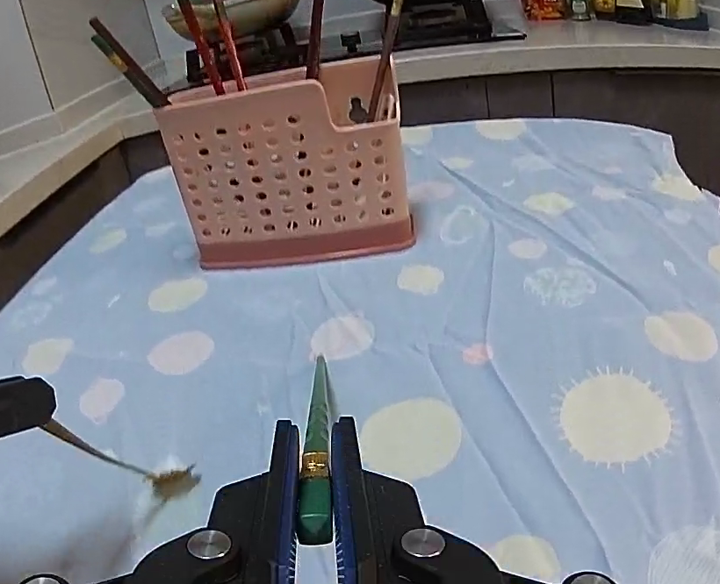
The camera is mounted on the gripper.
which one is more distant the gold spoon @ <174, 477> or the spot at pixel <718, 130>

As for the gold spoon @ <174, 477> and the spot at pixel <718, 130>, the farther away is the spot at pixel <718, 130>.

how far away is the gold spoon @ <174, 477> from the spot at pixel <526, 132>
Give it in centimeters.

The gold spoon @ <174, 477> lies at a distance from the spot at pixel <526, 132> of about 53.4 cm.

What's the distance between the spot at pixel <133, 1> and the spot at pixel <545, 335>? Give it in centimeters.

The vector from the spot at pixel <133, 1> to the spot at pixel <545, 335> has a length of 143.9 cm.

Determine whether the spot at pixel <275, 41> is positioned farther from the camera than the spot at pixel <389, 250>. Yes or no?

yes

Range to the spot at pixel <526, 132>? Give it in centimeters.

Relative to the camera, the spot at pixel <526, 132> sits at a depth of 60.6 cm.

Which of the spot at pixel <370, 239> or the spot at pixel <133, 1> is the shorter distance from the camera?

Weighing the spot at pixel <370, 239> against the spot at pixel <133, 1> for camera distance, the nearer is the spot at pixel <370, 239>.

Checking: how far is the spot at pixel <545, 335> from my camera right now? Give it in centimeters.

The spot at pixel <545, 335> appears at a camera distance of 31.7 cm.

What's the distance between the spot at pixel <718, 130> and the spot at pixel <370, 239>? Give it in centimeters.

The spot at pixel <718, 130> and the spot at pixel <370, 239> are 86.4 cm apart.

